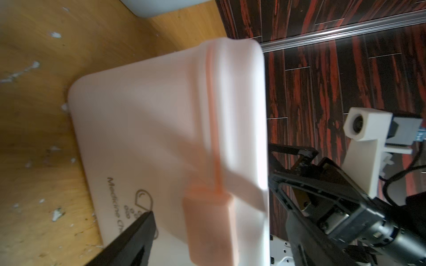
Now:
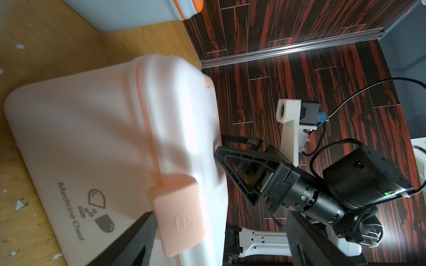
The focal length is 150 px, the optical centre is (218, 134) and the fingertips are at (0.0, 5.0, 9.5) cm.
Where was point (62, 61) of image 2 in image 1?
[99, 52]
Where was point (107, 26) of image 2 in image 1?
[144, 9]
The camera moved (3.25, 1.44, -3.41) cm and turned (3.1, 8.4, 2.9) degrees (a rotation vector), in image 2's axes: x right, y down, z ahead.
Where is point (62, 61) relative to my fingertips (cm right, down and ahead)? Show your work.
Same point in image 1: (99, 52)
Lens distortion: small
Corrected for the turn = (99, 52) rotated by (-3.1, -8.4, -2.9) degrees = (58, 59)
Disparity in x = 58 - 62 = -4 px, too small to triangulate
Depth ~ 16.7 cm
Right of the camera ~ -17.5 cm
Down from the camera ~ -7.7 cm
From the fingertips = (right, down, depth) - fingertips = (-17.5, -7.7, 16.7) - (0.0, 5.0, 9.5) = (-17.5, -12.7, 7.2) cm
Between the fingers? no
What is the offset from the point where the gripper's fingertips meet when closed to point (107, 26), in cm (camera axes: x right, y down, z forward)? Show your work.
Same point in image 1: (144, 9)
Lens distortion: small, but non-square pixels can throw off triangulation
Depth ~ 20.2 cm
Right of the camera ~ -15.1 cm
Down from the camera ~ -13.8 cm
From the fingertips = (right, down, depth) - fingertips = (-15.1, -13.8, 20.2) - (0.0, 5.0, 9.5) = (-15.1, -18.8, 10.7) cm
Between the fingers? no
